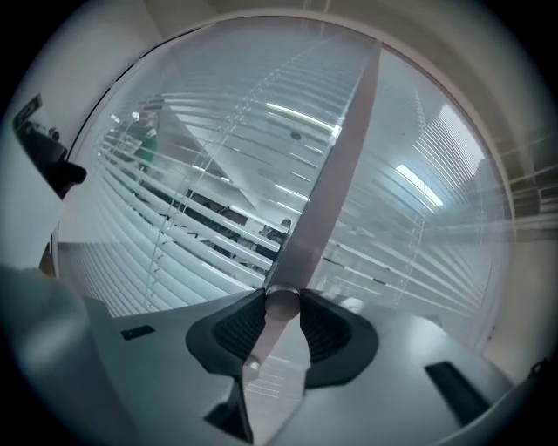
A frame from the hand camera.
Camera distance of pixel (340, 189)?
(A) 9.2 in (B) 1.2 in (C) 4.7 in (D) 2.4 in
(C) 4.7 in
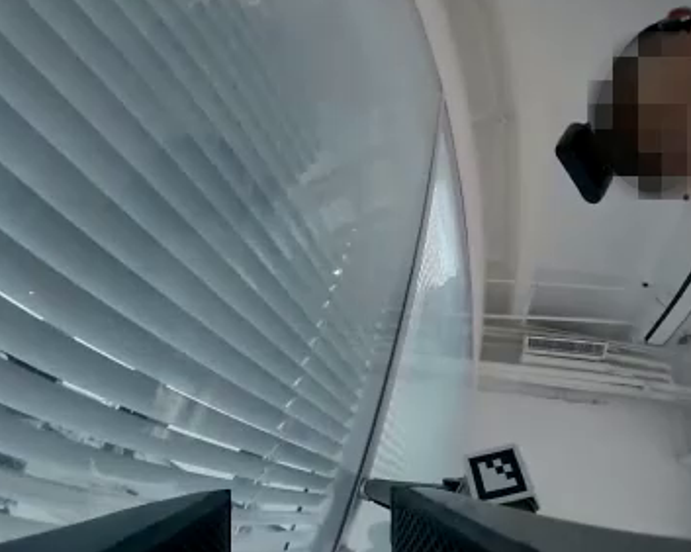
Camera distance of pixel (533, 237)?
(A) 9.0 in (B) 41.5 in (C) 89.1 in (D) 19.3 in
(C) 89.1 in
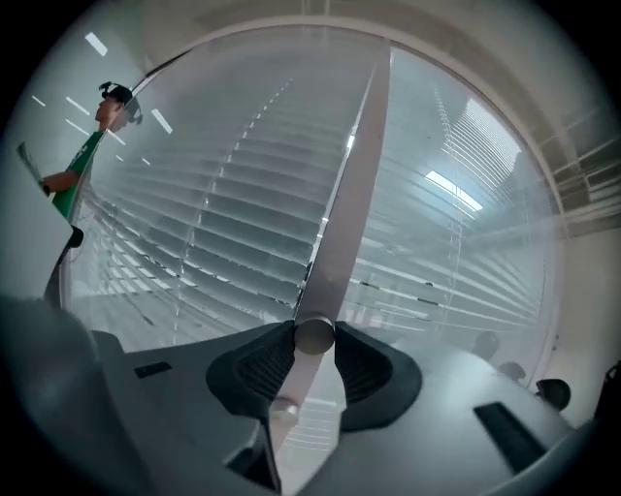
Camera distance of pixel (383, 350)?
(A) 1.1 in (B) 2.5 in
(B) 2.5 in
